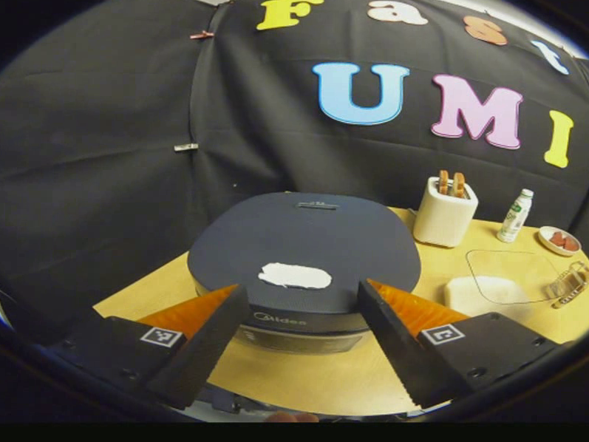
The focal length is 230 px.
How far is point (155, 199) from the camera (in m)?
0.87
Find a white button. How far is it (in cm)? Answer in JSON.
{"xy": [295, 275], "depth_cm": 20.9}
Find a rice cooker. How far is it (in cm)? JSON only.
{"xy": [301, 241], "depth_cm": 26.3}
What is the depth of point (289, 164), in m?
0.89
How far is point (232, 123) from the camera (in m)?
0.91
